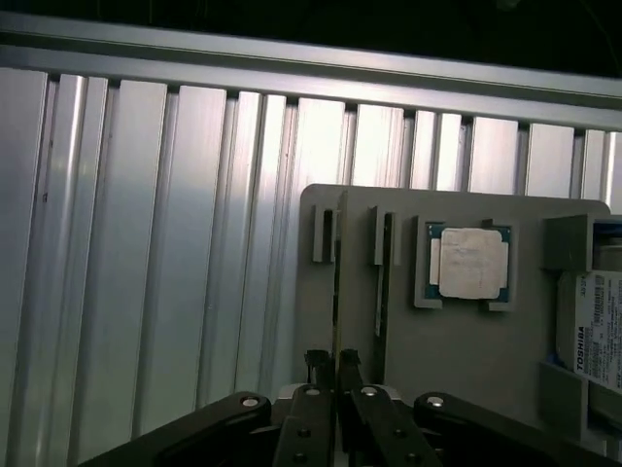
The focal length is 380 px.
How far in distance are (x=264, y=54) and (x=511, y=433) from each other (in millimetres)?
251

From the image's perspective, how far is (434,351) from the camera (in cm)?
24.5

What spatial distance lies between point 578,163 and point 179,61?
0.284m

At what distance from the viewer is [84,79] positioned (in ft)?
0.841

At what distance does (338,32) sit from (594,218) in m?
1.031

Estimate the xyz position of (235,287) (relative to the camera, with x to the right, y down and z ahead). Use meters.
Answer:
(-0.049, 0.032, 0.252)

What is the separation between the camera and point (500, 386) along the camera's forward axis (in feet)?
0.805

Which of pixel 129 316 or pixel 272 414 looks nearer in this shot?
pixel 272 414

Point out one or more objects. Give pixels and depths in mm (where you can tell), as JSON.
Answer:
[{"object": "ram", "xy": [337, 282]}, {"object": "gray holder", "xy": [466, 359], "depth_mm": 245}]

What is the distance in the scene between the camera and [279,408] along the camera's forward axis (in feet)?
0.336

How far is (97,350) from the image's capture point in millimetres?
248

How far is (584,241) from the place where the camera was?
0.214 meters

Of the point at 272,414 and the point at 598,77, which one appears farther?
the point at 598,77

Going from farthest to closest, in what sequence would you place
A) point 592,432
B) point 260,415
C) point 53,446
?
point 53,446, point 592,432, point 260,415

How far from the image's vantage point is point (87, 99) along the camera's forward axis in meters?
0.255

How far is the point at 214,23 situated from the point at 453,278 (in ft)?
3.687

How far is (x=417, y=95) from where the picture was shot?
259mm

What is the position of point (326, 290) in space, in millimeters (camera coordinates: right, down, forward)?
(10, 33, 245)
